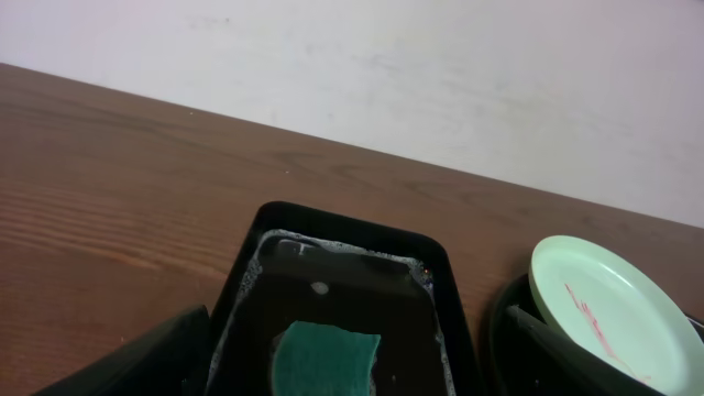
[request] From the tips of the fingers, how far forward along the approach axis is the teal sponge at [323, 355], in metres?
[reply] 0.110 m
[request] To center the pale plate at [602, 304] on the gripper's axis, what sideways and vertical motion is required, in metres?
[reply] right by 0.268 m and down by 0.199 m
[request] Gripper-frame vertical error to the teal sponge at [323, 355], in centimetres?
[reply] down by 14.2 cm
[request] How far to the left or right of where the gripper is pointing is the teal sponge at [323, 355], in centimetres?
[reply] left by 2.2 cm
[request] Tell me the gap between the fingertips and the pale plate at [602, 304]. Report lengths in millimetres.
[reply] 402 mm
